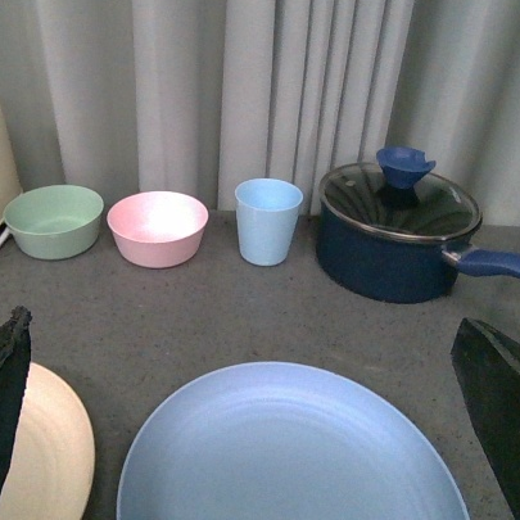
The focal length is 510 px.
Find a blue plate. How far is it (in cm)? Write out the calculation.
Position in the image: (290, 455)
Opposite edges: (134, 441), (428, 441)
Apparent span = 428 - 134 = 294 px
True span ~ 20.9 cm
Distance = focal length * true span / apparent span = 510 * 20.9 / 294 = 36.3 cm
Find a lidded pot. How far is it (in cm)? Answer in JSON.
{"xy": [398, 231], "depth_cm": 49.0}
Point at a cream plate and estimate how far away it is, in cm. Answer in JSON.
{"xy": [62, 442], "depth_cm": 37.0}
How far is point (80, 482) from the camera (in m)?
0.341
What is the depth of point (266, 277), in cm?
56.6
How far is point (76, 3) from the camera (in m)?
0.578
